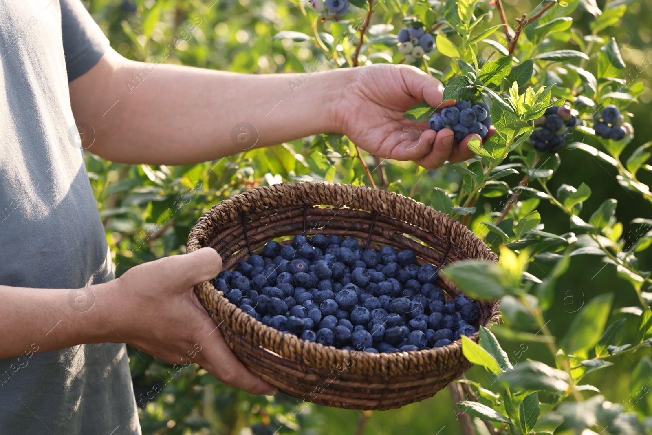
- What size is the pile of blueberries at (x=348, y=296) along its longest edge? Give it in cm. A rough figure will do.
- Looks like 27 centimeters.
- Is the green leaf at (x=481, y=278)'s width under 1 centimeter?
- No.
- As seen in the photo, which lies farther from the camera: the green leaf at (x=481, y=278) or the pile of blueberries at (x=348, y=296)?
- That would be the pile of blueberries.
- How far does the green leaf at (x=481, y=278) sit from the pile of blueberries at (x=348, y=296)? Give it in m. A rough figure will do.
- Roughly 0.30 meters in a straight line.
